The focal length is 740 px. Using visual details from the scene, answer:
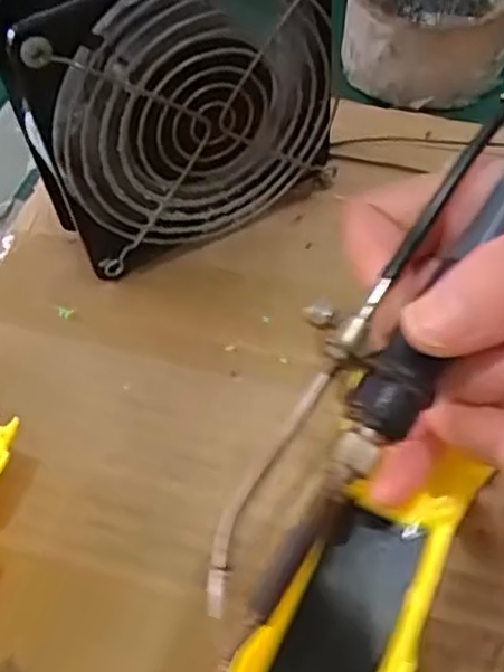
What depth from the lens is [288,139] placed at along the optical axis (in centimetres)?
30.2

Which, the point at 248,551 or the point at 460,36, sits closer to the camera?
the point at 248,551

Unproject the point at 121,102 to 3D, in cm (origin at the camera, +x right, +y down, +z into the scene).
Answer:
(-4.5, -8.1, 25.3)

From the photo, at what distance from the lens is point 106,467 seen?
26.7 centimetres

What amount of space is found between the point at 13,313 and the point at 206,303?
0.081 m

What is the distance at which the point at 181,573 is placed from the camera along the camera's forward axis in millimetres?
245

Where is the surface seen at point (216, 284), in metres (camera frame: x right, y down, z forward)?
(-0.015, -0.022, 0.316)

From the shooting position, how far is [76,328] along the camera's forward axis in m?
0.307

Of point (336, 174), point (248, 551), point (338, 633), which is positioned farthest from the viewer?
point (336, 174)

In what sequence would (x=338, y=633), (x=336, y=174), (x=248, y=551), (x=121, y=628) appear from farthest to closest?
(x=336, y=174) > (x=338, y=633) > (x=121, y=628) > (x=248, y=551)

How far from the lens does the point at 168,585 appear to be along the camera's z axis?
0.244 m

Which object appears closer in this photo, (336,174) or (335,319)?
(335,319)

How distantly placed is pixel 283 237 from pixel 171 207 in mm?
55

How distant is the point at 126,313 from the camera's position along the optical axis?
309 mm

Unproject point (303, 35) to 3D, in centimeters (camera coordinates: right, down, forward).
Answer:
(1.9, -11.2, 27.1)

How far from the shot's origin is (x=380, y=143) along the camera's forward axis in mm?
353

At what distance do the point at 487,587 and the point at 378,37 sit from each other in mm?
258

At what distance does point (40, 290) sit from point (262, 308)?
0.096 m

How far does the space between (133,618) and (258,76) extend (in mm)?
193

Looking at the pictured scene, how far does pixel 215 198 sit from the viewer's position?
1.009 feet

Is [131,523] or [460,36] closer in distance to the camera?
[131,523]

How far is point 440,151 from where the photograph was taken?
349mm

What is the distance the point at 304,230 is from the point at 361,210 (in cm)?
10.0
